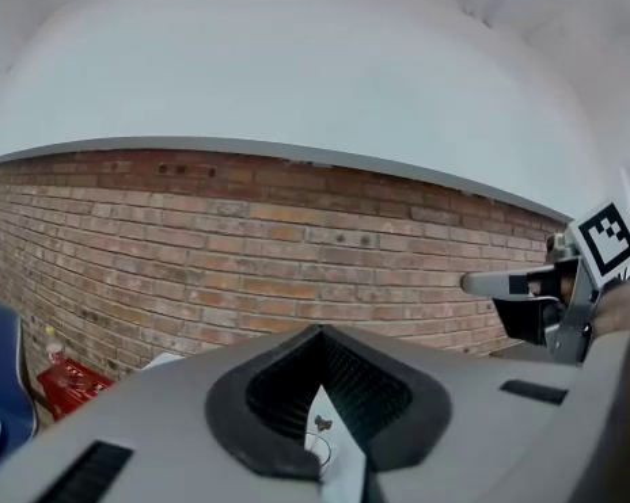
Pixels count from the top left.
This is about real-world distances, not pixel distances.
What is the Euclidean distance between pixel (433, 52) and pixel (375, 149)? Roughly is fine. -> 64 centimetres
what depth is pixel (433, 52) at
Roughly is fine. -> 55 centimetres
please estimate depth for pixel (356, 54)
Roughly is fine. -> 51 centimetres
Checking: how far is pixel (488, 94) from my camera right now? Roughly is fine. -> 58 centimetres
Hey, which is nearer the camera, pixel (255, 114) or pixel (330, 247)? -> pixel (255, 114)
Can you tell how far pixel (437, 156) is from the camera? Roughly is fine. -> 54 centimetres
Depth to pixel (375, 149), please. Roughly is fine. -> 52 centimetres
